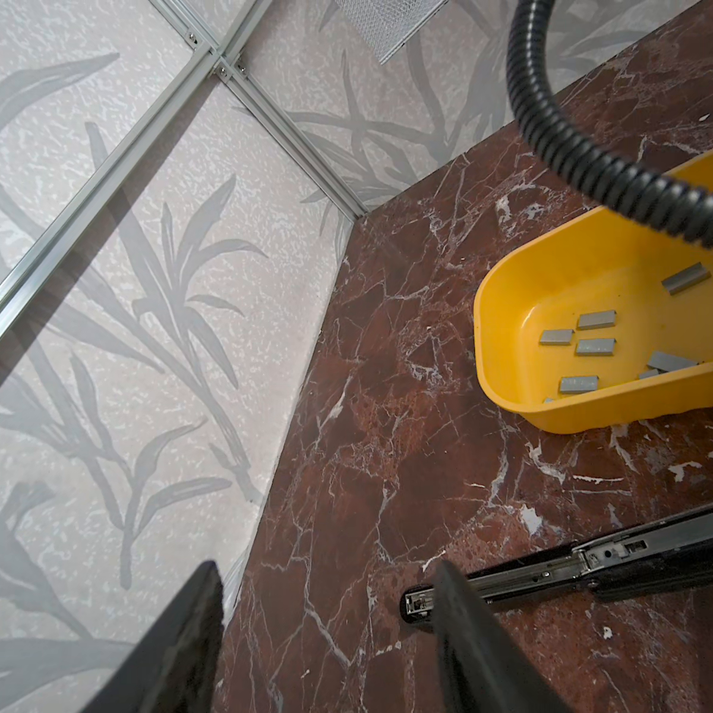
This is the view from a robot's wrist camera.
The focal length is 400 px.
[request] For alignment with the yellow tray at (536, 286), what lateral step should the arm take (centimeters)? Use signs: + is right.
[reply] 21.0
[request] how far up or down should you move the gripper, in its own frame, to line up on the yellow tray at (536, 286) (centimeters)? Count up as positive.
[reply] -3.2
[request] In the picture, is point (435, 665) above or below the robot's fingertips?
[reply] below
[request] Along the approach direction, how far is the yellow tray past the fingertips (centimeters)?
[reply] 31.4
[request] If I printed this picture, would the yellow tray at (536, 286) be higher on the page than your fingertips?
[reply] yes
